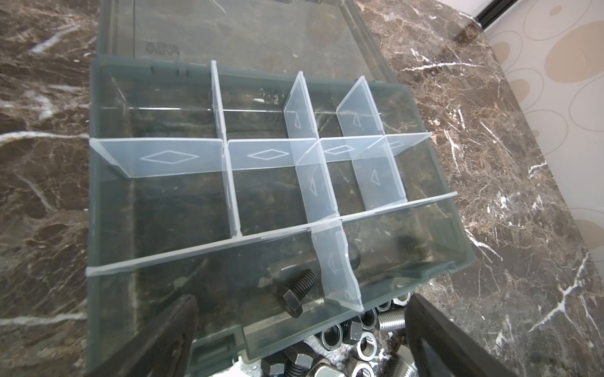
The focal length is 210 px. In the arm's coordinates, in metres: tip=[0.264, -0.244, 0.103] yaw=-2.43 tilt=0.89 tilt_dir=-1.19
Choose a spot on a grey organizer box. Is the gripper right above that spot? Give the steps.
Grey organizer box: pixel (129, 159)
Going straight down, the gripper lands at: (256, 294)
Offset right in the image ≈ -0.097 m
Offset up in the image ≈ 0.082 m
Image right, in the arm's axes = (cos(yaw), sin(yaw)) = (cos(-2.43), sin(-2.43)) = (-0.757, -0.653)
Image up, in the arm's axes = (-sin(yaw), cos(yaw)) = (0.653, -0.757)
Move = offset right · image right + offset up · image up = -0.097 · (-0.757, -0.653) + 0.082 · (0.653, -0.757) = (0.127, 0.001) m
New position = tip + move = (0.264, -0.244) + (0.127, 0.001) = (0.391, -0.243) m
Distance to move = √(0.127² + 0.001²) = 0.127 m
Lined up (within 0.02 m)? 0.127 ≥ 0.02, so no
